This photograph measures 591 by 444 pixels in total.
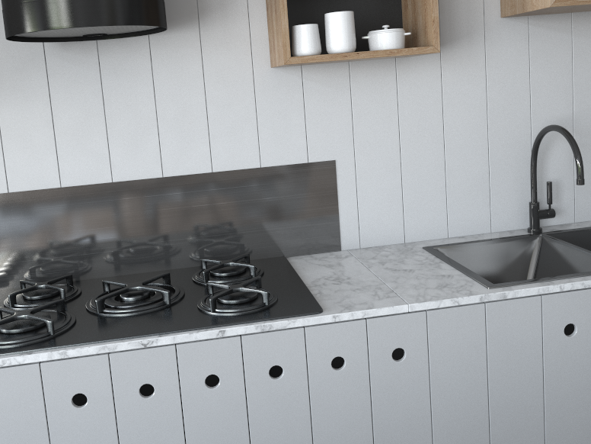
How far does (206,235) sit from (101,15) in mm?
794

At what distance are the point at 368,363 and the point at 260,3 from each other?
110cm

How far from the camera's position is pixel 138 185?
2046 mm

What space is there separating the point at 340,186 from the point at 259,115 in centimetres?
35

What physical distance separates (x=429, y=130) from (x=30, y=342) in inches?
53.1

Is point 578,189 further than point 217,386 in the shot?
Yes

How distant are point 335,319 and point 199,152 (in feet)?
2.40

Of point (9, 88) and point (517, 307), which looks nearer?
point (517, 307)

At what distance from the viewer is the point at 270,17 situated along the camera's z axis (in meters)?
1.96

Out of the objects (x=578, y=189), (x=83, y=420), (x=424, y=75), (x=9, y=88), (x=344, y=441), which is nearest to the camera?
(x=83, y=420)

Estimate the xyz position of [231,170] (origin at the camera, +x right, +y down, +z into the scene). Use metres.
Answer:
(-0.20, -0.16, 2.09)

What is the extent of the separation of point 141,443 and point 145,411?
0.08 m

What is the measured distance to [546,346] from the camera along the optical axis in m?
1.76

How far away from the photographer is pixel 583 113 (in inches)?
89.8

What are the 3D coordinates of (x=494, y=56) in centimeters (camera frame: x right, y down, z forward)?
(65, -54, 219)

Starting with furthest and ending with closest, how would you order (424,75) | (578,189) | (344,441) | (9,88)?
(578,189) > (424,75) > (9,88) > (344,441)

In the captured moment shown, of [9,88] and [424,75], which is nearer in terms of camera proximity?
[9,88]

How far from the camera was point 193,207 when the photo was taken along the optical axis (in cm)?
209

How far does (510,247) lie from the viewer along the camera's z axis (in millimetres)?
2198

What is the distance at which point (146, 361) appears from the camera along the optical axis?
61.9 inches

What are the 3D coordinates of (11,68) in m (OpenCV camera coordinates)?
(-0.83, -0.45, 1.91)

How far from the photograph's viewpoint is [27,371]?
5.00 ft

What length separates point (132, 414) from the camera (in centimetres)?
159
